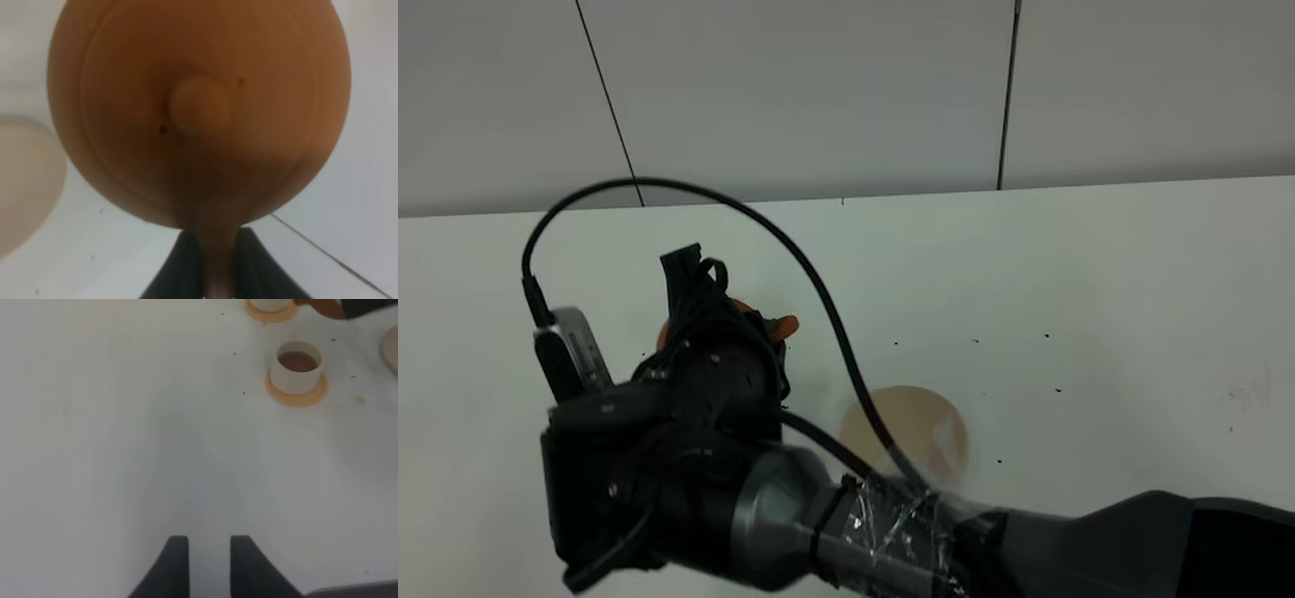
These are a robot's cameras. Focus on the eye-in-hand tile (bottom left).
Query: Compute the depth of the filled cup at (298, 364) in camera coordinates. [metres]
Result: Close to 0.451 metres.
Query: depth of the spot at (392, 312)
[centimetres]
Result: Roughly 50.3 centimetres.
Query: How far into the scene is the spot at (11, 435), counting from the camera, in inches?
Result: Depth: 18.3 inches.
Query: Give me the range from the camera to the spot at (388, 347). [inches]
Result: 18.3 inches from the camera.
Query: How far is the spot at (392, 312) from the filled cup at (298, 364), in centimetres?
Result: ~16.6 centimetres
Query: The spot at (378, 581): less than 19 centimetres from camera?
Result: Nope
